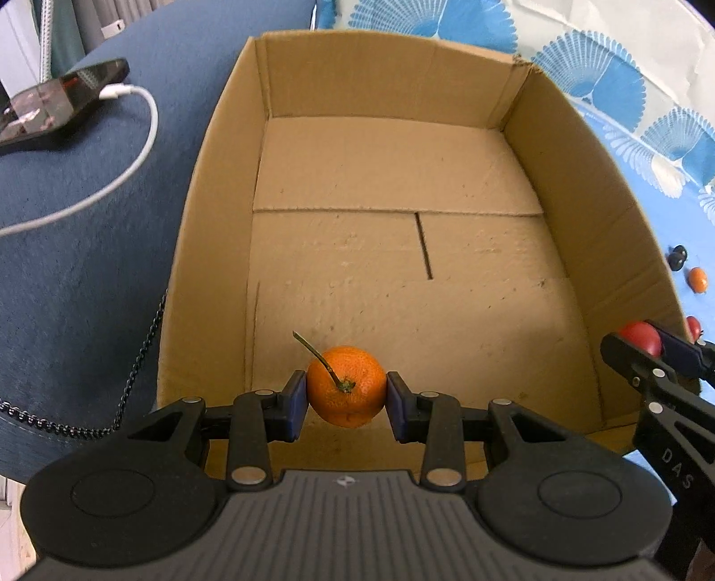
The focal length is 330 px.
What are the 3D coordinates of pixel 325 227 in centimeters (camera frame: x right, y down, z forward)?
(-1.9, -5.6, 26.0)

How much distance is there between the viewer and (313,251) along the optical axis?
0.25 metres

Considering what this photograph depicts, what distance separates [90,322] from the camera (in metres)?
0.14

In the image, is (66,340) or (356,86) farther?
(356,86)

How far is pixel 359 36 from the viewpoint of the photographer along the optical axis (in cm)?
22.9

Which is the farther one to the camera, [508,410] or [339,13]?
[339,13]

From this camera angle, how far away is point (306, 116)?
1.024 ft

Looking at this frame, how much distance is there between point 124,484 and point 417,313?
0.21 meters

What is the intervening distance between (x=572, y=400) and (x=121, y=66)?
39.9cm

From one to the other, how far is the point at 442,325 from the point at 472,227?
3.78 inches

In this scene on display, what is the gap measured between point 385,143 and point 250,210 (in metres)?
0.15

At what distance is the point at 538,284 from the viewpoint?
0.25 m

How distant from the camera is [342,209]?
10.55 inches

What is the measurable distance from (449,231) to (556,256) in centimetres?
10.7

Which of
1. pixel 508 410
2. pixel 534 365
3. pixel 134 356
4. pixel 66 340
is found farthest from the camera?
pixel 534 365

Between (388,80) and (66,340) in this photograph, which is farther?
(388,80)

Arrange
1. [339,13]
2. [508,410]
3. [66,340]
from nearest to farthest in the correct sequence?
[508,410], [66,340], [339,13]

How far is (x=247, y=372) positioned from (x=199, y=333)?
0.08m

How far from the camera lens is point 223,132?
0.18 meters

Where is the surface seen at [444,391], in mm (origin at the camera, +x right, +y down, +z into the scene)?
(65, 64, 214)

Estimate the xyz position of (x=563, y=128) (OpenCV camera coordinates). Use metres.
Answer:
(0.194, -0.154, 0.226)

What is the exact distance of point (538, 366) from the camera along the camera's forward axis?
22.0 centimetres

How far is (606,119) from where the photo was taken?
414 mm
